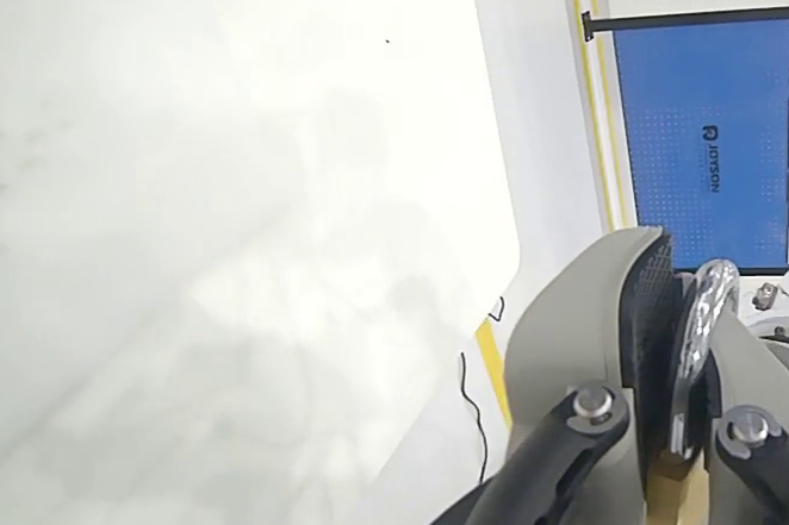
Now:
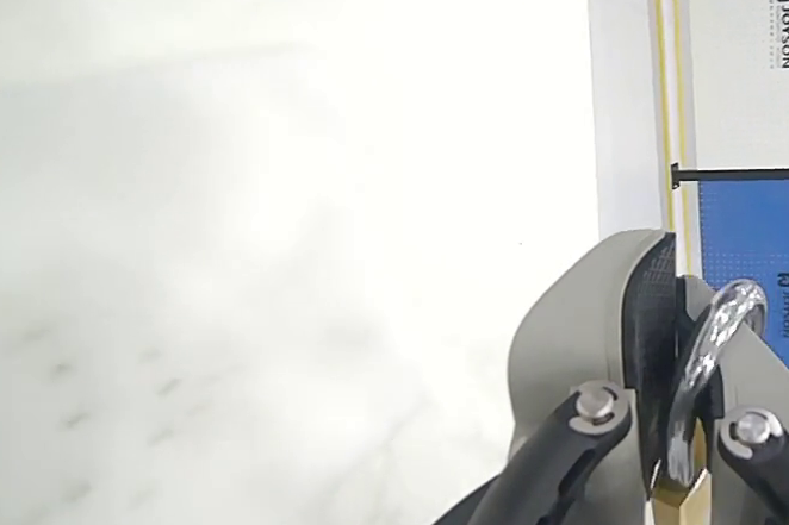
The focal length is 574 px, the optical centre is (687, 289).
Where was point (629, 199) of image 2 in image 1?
[539, 56]
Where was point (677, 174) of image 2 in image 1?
[589, 24]
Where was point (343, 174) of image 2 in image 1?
out of view
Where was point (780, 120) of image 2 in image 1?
out of view
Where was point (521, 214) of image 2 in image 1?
[385, 8]
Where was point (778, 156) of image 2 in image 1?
out of view
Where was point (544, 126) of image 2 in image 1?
out of view
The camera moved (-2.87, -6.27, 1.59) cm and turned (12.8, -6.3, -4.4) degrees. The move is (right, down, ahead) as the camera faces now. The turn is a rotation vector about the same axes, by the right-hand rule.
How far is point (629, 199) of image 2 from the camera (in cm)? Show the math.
In image 1: (539, 56)
Lens distortion: small
Without the rotation = (539, 56) rotated by (-12.8, 6.3, 4.4) degrees = (624, 191)
Parallax in y = 191 - 199 = -8 px, too small to triangulate
Estimated depth ~ 265.8 cm
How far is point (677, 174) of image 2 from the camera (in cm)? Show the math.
In image 1: (589, 24)
Lens distortion: small
Without the rotation = (589, 24) rotated by (-12.8, 6.3, 4.4) degrees = (672, 165)
Parallax in y = 165 - 174 = -9 px, too small to triangulate
Estimated depth ~ 318.4 cm
